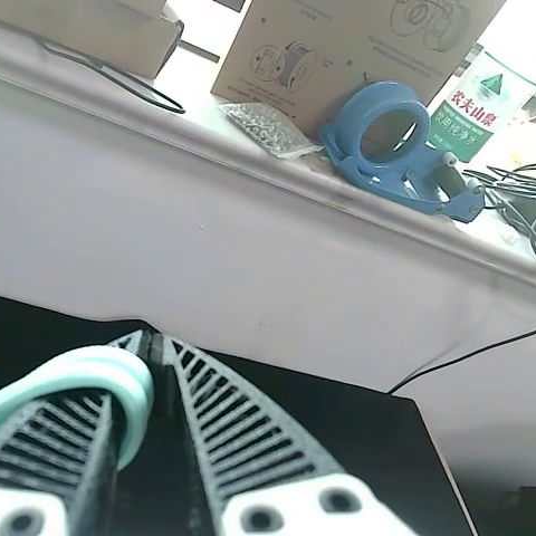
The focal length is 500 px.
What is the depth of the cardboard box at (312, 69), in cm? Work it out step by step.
Actual size: about 22.1 cm
Edges: (221, 69), (453, 69)
Apparent size = 453 - 221 = 232 px
Distance = focal length * actual size / apparent size = 500 * 22.1 / 232 = 47.6 cm
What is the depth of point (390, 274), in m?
0.541
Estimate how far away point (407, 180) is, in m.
0.515
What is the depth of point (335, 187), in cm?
47.5
